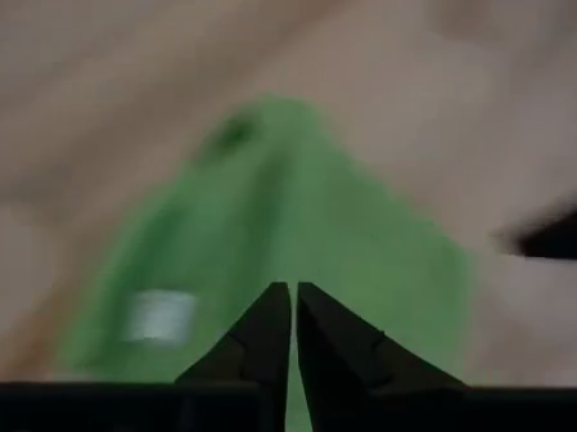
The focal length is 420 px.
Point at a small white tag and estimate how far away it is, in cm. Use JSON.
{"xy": [161, 315], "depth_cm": 19.1}
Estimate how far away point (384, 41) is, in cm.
24.7
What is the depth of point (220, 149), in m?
0.20
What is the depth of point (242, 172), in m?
0.21
